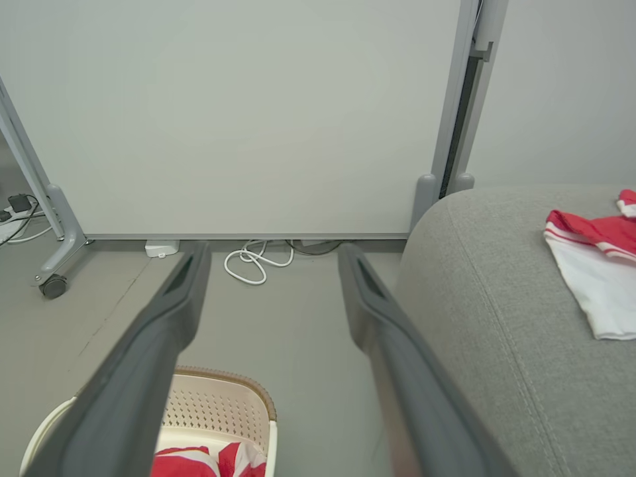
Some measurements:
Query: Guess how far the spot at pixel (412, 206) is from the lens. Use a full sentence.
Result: From the viewpoint of this photo, the spot at pixel (412, 206) is 807 millimetres away.
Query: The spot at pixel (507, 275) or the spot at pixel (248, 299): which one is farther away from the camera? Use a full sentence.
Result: Of the spot at pixel (507, 275) and the spot at pixel (248, 299), the more distant from the viewpoint is the spot at pixel (248, 299).
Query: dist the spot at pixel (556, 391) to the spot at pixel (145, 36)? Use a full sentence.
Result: The distance of the spot at pixel (556, 391) from the spot at pixel (145, 36) is about 785 millimetres.
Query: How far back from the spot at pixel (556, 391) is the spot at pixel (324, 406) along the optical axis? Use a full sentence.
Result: Along the optical axis, the spot at pixel (324, 406) lies beyond the spot at pixel (556, 391) by 332 millimetres.
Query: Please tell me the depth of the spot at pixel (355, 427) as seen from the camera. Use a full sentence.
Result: The camera sees the spot at pixel (355, 427) at a depth of 544 millimetres.
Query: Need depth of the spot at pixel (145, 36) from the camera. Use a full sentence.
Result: From where the picture was taken, the spot at pixel (145, 36) is about 581 millimetres away.
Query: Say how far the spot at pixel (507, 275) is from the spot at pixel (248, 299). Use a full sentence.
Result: As the crow flies, the spot at pixel (507, 275) to the spot at pixel (248, 299) is 576 millimetres.
